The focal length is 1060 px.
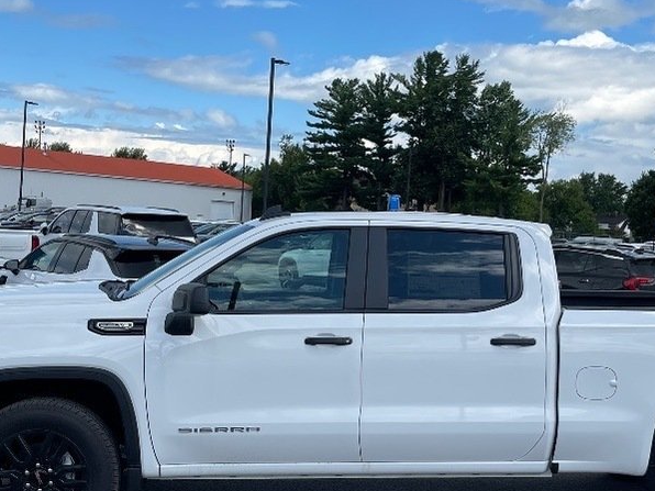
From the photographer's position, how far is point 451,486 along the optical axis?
7229mm

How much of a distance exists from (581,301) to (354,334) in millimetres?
1561

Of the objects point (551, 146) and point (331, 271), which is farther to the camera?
point (551, 146)

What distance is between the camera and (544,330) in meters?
5.66

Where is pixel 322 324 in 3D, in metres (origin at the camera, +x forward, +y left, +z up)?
(5.64, 0.02, -0.42)

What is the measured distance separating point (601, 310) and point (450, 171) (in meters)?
63.5

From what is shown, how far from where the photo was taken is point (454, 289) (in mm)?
5807

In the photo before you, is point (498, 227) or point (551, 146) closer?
point (498, 227)

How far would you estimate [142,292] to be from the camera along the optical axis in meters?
5.72

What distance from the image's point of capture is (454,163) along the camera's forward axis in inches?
2703

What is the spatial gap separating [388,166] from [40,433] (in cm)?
6391

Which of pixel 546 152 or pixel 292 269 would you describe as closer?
pixel 292 269

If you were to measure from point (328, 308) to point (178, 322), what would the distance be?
799 millimetres

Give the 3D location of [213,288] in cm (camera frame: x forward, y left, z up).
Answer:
(574, 61, -23)

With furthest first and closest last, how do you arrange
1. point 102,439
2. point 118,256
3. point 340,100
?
point 340,100, point 118,256, point 102,439

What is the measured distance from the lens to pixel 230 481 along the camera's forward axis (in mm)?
7271

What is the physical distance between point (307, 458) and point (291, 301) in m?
0.84

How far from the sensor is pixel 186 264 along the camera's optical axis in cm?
583

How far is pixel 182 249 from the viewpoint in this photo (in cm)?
1147

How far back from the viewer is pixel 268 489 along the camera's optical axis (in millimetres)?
6990

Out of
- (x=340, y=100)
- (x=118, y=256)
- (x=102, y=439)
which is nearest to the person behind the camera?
(x=102, y=439)

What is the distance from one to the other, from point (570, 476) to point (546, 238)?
242 cm

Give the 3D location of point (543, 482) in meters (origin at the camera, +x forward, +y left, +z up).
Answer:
(7.36, -1.51, -1.66)
